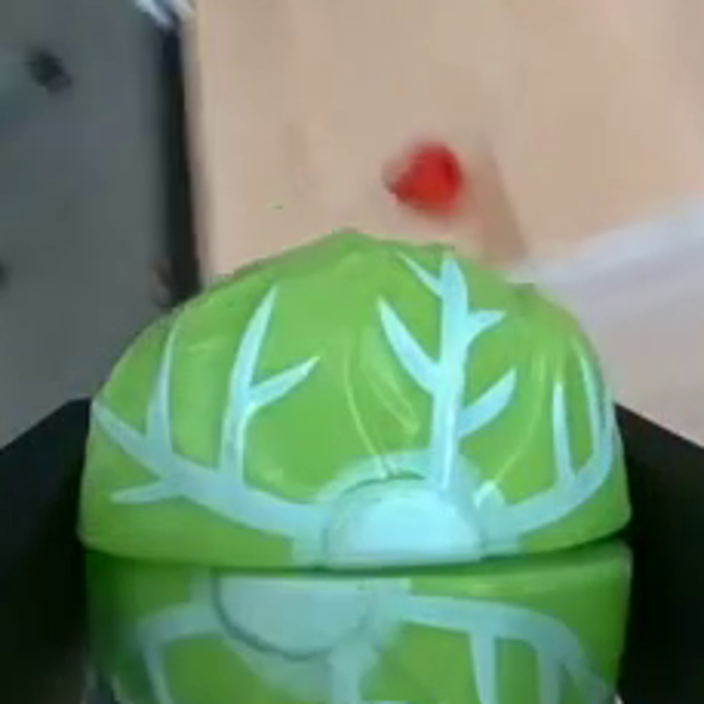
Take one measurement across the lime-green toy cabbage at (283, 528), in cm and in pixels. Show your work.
Physical size ≈ 4.5 cm
Edges: (81, 532), (622, 523)
Apparent size = √((622 - 81)² + (532 - 523)²) = 541 px
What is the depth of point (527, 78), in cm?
35.4
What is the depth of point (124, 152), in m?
1.688
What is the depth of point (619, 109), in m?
0.331
